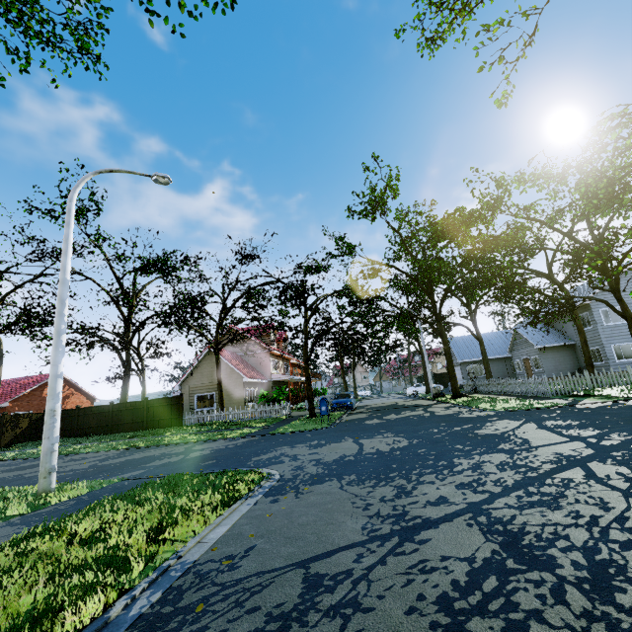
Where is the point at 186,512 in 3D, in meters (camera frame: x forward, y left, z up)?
(4.61, 1.89, -2.86)

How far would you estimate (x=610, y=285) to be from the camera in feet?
50.6

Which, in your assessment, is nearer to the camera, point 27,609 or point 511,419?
point 27,609

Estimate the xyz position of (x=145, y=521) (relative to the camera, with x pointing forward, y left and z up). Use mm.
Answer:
(4254, 2293, -2772)

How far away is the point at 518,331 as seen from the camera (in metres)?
32.5

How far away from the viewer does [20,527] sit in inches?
192

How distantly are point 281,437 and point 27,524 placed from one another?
8472 millimetres

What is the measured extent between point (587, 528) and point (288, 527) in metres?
3.09

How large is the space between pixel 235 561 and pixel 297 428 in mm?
12254

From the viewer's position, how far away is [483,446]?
702cm

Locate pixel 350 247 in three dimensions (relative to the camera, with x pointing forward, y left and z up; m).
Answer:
(26.72, -2.88, 5.80)

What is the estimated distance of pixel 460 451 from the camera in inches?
267

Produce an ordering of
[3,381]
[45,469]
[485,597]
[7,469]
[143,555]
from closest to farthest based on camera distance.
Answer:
[485,597] → [143,555] → [45,469] → [7,469] → [3,381]

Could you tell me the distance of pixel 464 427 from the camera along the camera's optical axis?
10.1m

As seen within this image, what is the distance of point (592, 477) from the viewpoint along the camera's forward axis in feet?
14.4

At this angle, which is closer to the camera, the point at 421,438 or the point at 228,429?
the point at 421,438

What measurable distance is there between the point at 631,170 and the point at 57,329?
732 inches

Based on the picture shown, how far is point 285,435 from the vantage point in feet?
43.2

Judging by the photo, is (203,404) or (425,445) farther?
(203,404)

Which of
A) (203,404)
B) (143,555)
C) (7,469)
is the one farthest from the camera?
(203,404)

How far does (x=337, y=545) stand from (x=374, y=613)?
110cm

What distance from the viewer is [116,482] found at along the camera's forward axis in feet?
25.1

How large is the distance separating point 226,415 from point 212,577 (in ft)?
76.6
